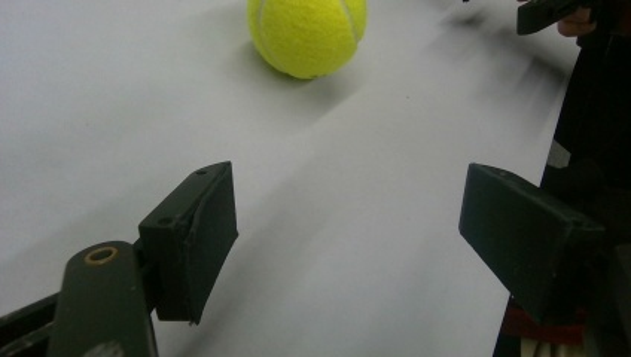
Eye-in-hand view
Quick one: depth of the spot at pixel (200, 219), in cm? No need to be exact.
7 cm
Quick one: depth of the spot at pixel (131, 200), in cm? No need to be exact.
14 cm
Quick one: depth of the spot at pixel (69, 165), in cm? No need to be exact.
13 cm
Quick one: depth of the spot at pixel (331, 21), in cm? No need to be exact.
16 cm
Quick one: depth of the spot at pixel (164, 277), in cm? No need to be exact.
7 cm
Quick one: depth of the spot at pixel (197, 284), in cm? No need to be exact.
7 cm
